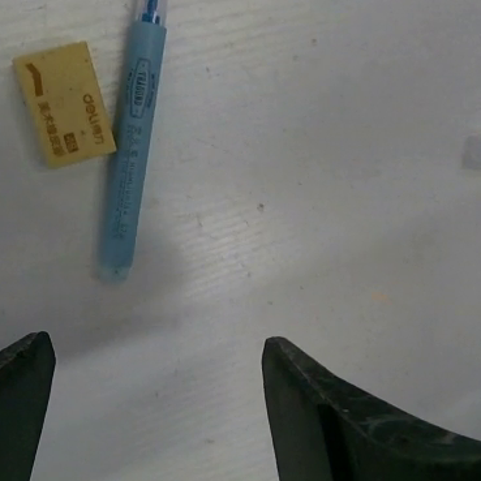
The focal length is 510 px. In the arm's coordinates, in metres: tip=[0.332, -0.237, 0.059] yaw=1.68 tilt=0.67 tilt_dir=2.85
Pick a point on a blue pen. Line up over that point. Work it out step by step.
Blue pen: at (147, 33)
Going straight down, the gripper lands at: (127, 305)
Gap right in the image ≈ 0.007 m
Gap up in the image ≈ 0.090 m
Image right, in the arm's axes = (cos(yaw), sin(yaw)) = (cos(1.68), sin(1.68)) = (-0.109, 0.994)
Image up, in the arm's axes = (-sin(yaw), cos(yaw)) = (-0.994, -0.109)
Move = gap right × image right + gap up × image up = 0.007 × (-0.109, 0.994) + 0.090 × (-0.994, -0.109) = (-0.090, -0.003) m
Target = tip + move = (0.332, -0.237) + (-0.090, -0.003) = (0.242, -0.240) m
Length of the move = √((-0.090)² + (-0.003)²) = 0.090 m
Lined up to begin with (within 0.02 m)? 0.090 ≥ 0.02, so no
